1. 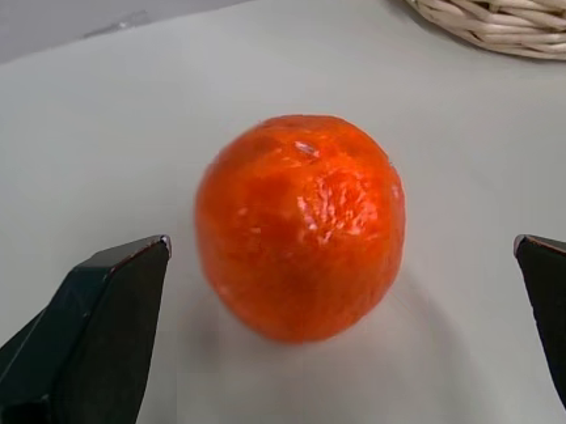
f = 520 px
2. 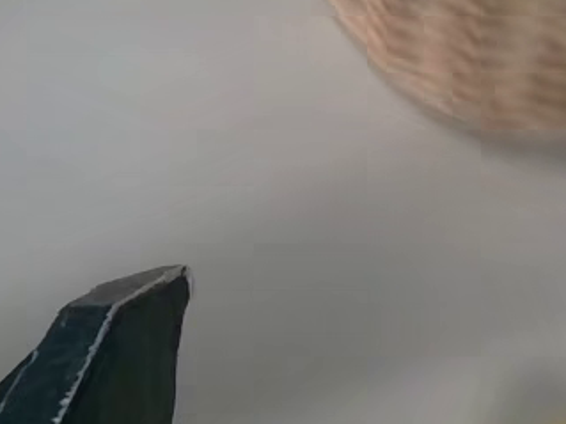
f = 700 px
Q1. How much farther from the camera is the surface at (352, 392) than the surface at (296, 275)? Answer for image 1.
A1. approx. 25 millimeters

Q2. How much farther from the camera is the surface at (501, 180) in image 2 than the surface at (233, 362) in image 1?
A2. 80 millimeters

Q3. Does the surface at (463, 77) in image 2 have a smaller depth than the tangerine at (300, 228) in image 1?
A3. no

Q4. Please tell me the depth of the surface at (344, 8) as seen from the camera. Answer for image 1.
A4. approx. 320 millimeters

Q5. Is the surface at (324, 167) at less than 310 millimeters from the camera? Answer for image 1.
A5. yes

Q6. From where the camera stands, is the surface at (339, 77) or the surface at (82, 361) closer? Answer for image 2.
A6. the surface at (82, 361)

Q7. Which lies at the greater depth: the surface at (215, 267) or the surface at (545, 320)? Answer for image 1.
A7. the surface at (215, 267)

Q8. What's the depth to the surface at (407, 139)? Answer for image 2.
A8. approx. 263 millimeters

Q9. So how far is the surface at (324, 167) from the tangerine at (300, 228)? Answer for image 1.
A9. approx. 18 millimeters

